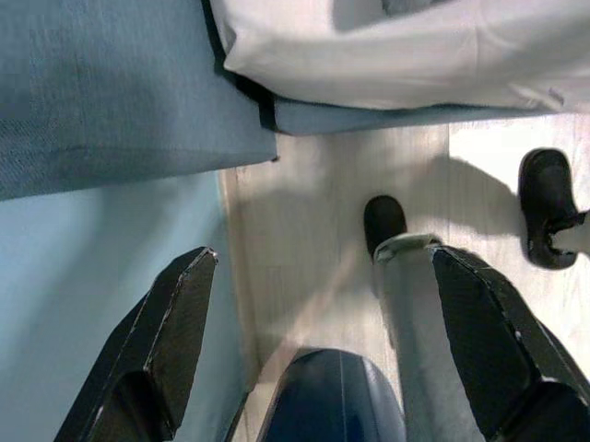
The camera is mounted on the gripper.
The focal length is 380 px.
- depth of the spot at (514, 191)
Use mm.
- 624 millimeters
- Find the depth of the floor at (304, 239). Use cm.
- 69.2 centimeters
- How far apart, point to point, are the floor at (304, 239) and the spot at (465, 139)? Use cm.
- 32.7 centimeters
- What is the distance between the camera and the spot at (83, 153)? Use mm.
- 158 millimeters
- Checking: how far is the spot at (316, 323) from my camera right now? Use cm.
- 71.0 centimeters
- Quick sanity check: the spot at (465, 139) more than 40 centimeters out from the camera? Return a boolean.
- True
